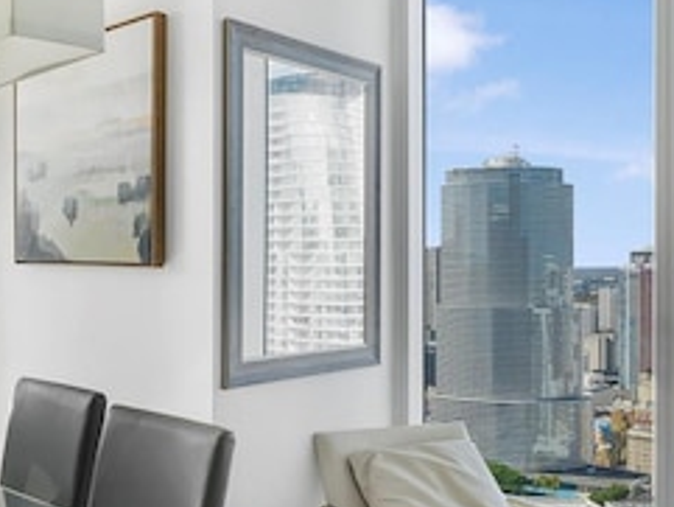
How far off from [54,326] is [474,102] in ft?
5.99

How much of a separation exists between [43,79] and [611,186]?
6.67 ft

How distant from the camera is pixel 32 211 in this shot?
3.18m

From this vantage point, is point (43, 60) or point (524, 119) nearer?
point (43, 60)

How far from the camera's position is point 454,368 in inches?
145

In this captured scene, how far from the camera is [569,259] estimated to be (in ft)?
11.3

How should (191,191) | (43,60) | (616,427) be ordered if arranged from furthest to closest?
(616,427), (191,191), (43,60)

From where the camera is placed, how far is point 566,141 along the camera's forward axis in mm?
3454

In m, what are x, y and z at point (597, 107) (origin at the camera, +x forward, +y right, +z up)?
(3.40, 0.86, 0.51)

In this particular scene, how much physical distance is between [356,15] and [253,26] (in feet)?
2.29

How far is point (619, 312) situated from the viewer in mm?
3319

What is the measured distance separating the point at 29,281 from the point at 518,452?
1.94 metres

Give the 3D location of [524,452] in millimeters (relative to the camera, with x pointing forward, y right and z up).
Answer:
(3508, 642, -724)

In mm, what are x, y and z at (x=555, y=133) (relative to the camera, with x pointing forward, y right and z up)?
(3473, 742, 438)

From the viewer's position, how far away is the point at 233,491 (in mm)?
2768

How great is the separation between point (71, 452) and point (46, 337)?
0.90m

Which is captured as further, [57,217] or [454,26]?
[454,26]

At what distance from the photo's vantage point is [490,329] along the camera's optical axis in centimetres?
360

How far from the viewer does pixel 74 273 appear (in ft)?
10.2

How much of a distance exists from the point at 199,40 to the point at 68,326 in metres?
1.15

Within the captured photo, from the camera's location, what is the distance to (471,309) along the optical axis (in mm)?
3643

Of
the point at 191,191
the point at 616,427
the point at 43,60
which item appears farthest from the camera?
the point at 616,427
